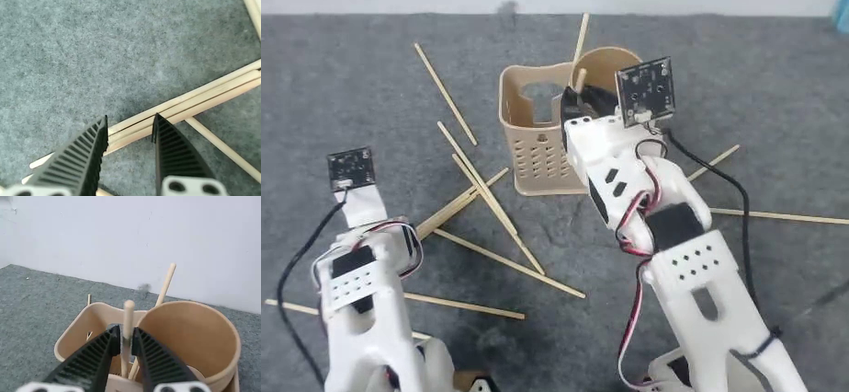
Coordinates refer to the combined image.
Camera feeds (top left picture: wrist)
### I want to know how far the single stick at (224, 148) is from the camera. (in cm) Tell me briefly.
Somewhere near 14.6 centimetres.

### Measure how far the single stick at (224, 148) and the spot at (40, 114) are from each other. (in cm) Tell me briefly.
14.2 centimetres or so.

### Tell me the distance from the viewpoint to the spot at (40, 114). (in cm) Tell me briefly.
Approximately 15.7 centimetres.

